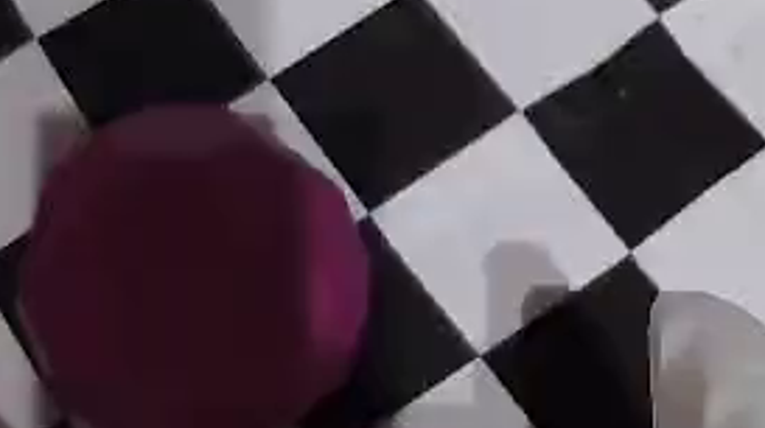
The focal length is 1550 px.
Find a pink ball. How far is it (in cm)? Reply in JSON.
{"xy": [197, 258], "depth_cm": 13.3}
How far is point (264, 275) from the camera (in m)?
0.134
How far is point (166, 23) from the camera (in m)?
0.175
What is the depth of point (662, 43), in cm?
17.6
